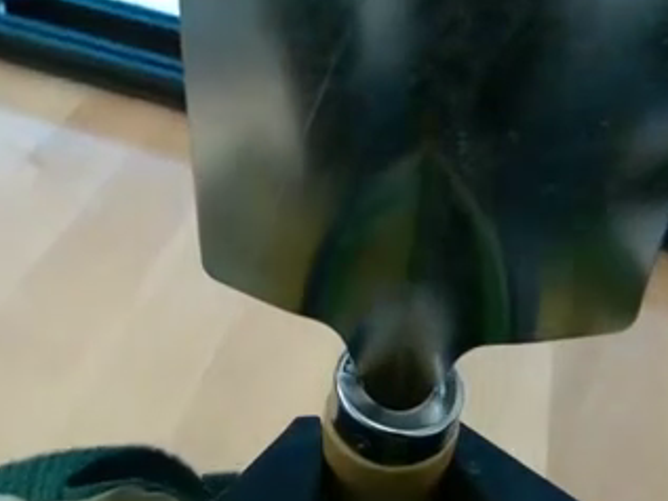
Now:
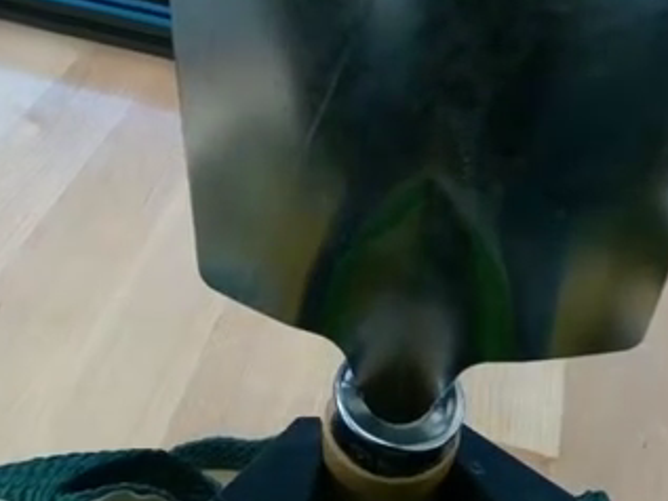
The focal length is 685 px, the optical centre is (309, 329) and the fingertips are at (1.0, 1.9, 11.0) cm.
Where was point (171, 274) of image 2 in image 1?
[168, 312]
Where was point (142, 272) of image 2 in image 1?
[139, 311]
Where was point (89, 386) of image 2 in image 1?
[84, 417]
